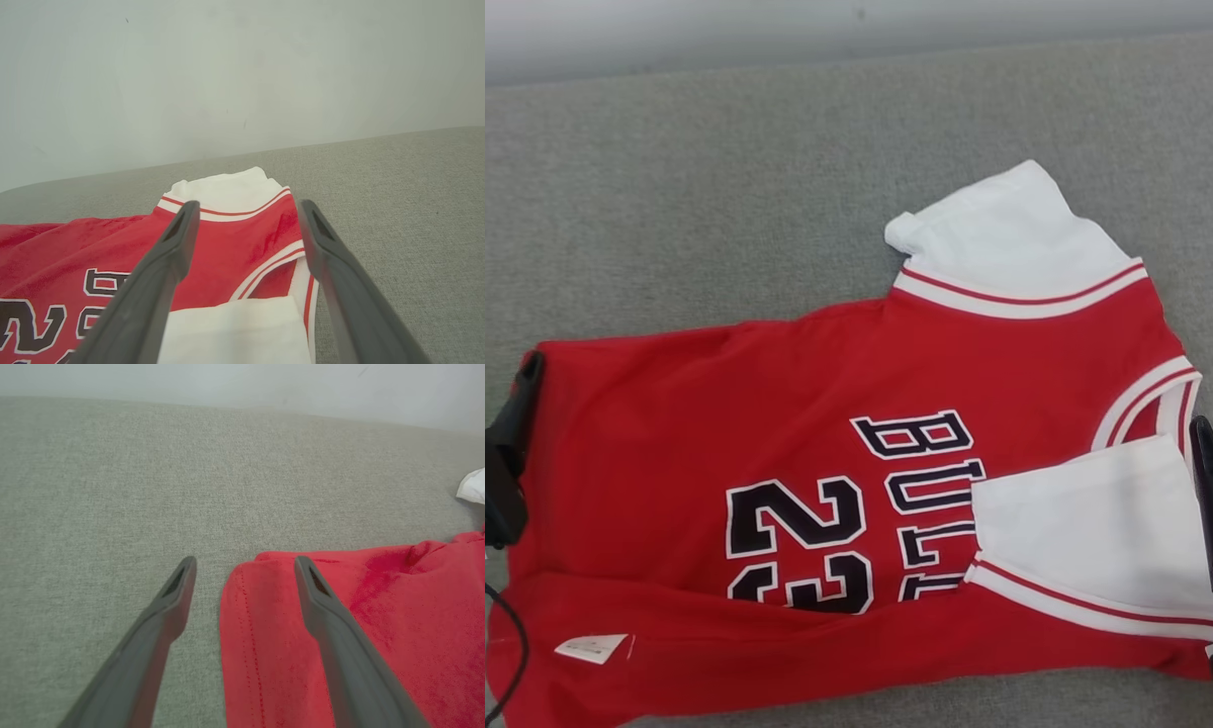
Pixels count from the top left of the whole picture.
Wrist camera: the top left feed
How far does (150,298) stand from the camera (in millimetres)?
67

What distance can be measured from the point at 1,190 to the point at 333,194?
975mm

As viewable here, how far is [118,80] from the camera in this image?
0.528 meters

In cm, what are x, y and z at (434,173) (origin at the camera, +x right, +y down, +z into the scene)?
(21.2, -1.0, 26.0)

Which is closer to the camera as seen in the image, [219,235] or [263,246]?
[263,246]

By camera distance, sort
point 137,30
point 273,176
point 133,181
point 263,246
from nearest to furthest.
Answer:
point 263,246 → point 273,176 → point 133,181 → point 137,30

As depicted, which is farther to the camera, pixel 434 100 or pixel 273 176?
pixel 434 100

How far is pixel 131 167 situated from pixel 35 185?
0.648 ft

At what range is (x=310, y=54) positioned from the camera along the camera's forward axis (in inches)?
17.28

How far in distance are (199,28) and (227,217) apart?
1.235 ft

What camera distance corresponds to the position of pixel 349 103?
0.472 meters

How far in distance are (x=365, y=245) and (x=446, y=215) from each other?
82 millimetres

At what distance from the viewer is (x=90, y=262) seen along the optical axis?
9.20 inches

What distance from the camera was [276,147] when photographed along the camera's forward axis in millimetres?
547

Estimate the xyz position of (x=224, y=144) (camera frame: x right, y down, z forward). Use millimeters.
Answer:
(-40, -85, 567)

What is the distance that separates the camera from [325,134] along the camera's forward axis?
1.686 ft

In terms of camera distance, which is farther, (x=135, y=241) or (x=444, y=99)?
(x=444, y=99)

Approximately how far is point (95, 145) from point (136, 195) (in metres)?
0.366

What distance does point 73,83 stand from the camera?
0.547 meters

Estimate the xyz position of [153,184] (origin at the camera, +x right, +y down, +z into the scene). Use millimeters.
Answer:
(-129, 4, 369)

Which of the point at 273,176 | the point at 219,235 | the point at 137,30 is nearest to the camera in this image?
the point at 219,235

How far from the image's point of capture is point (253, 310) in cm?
16.1

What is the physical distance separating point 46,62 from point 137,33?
0.230m
